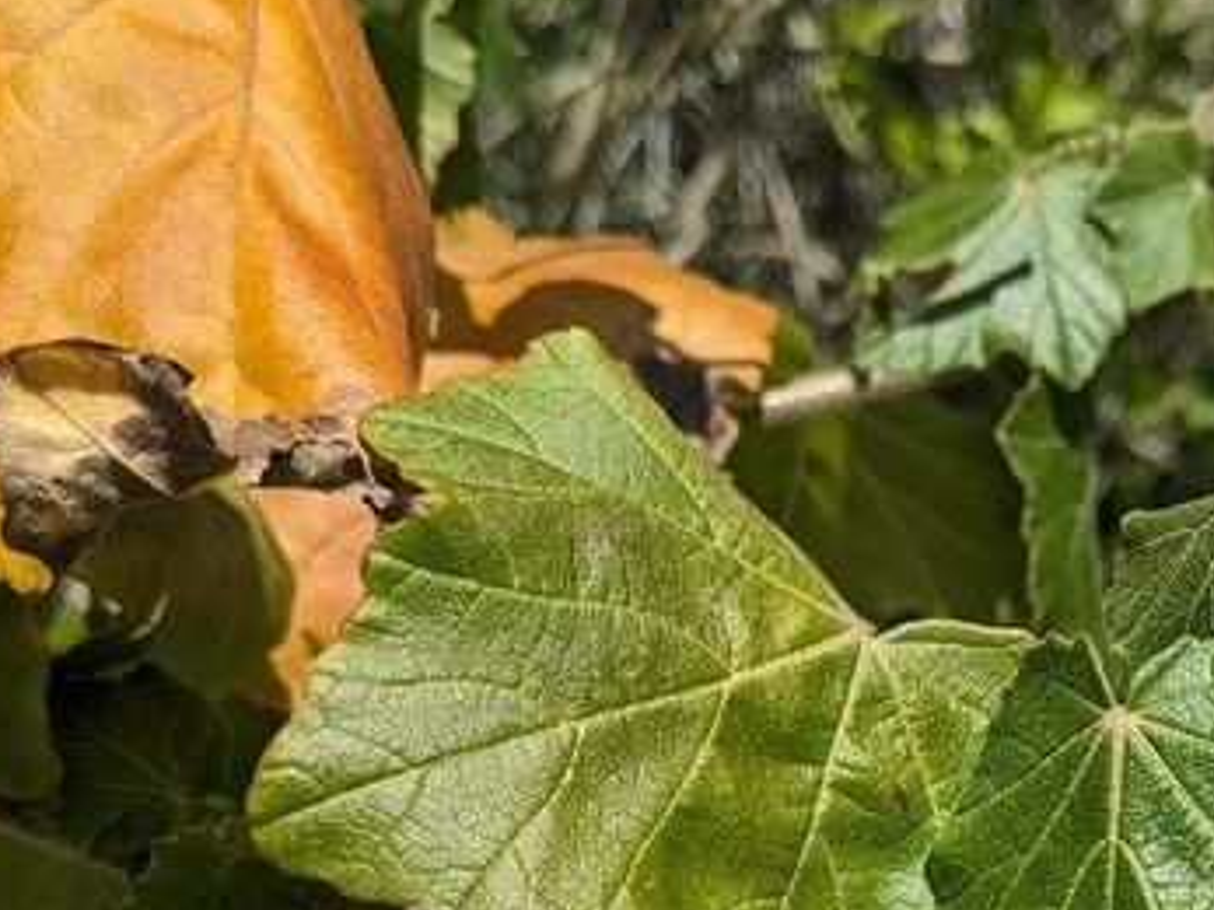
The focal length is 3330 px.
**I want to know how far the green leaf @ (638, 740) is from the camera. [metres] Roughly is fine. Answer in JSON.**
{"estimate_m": 0.37}

